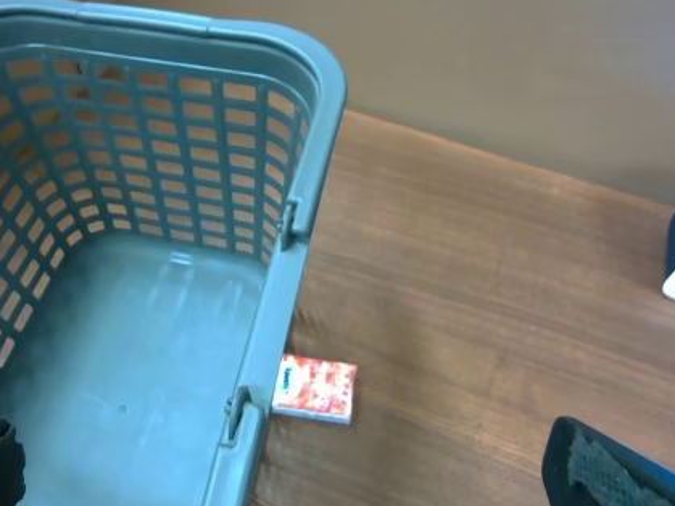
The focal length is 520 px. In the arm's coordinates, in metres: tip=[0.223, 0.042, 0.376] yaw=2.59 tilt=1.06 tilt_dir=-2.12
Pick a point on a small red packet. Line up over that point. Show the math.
Small red packet: pixel (313, 395)
Spot straight below the gripper: below the picture
Offset right in the picture ≈ 0.026 m
Offset up in the picture ≈ 0.143 m
Picture right, in the arm's axes = (cos(yaw), sin(yaw)) = (cos(2.59), sin(2.59)) = (-0.852, 0.524)
Picture up, in the arm's axes = (-sin(yaw), cos(yaw)) = (-0.524, -0.852)
Move = offset right · picture right + offset up · picture up = 0.026 · (-0.852, 0.524) + 0.143 · (-0.524, -0.852) = (-0.097, -0.108) m
Goal = tip + move = (0.223, 0.042) + (-0.097, -0.108) = (0.126, -0.066) m
Length of the move = √((-0.097)² + (-0.108)²) = 0.145 m
Lined up to begin with (within 0.02 m)? 0.145 ≥ 0.02, so no
